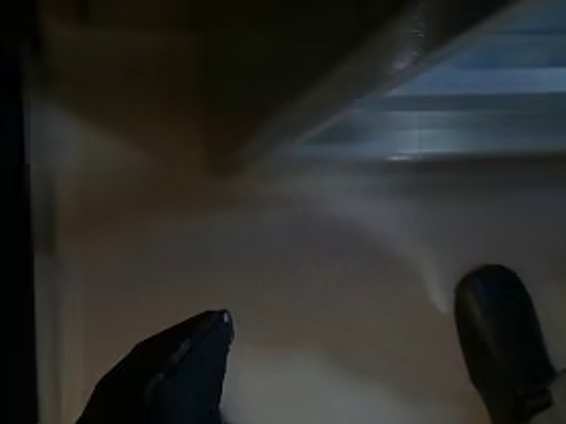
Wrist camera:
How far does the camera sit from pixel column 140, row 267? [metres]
0.630 metres
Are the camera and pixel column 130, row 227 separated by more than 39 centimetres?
yes
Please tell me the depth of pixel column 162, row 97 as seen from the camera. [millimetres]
634 millimetres
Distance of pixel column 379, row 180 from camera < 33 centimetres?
no
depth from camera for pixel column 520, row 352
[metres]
0.627 metres
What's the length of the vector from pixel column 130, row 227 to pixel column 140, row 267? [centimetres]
3.0 centimetres
